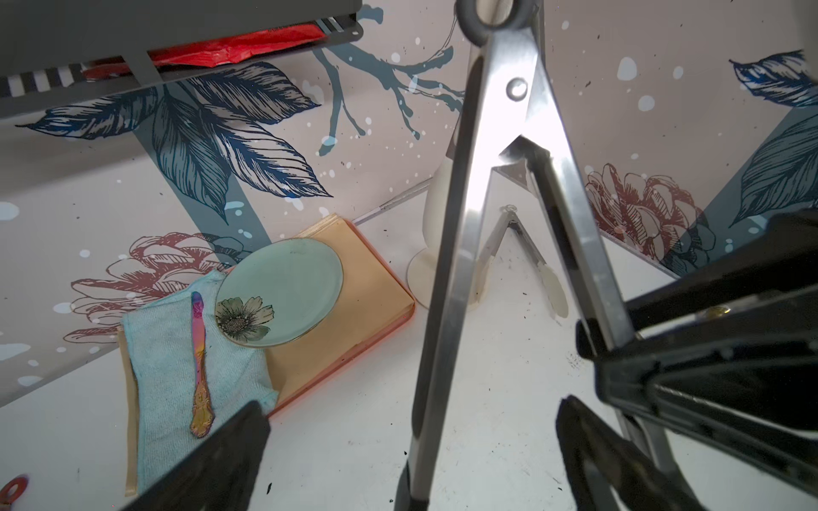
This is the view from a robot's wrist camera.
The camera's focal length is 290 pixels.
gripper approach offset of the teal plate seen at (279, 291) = 328 mm
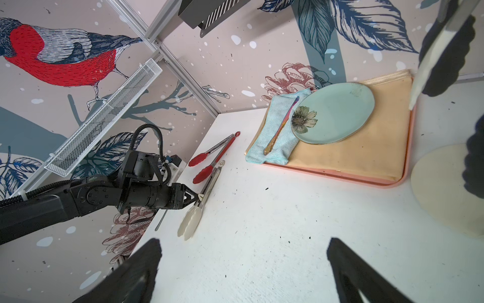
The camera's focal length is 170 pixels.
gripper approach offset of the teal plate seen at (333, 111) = 380 mm
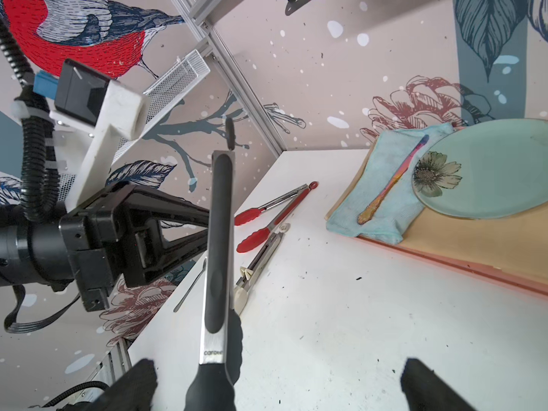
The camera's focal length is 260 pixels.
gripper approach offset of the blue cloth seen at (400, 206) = 342 mm
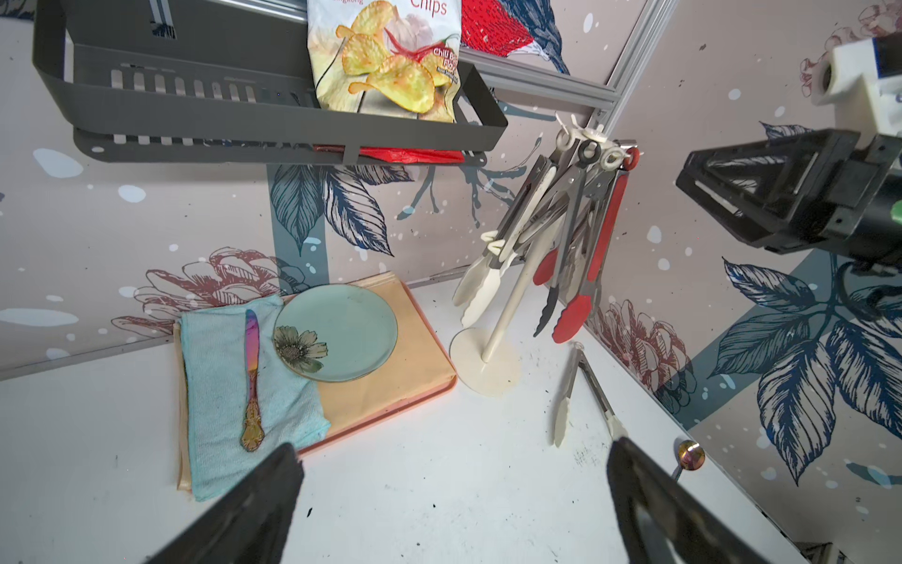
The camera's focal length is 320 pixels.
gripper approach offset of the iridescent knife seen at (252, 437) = 209 mm
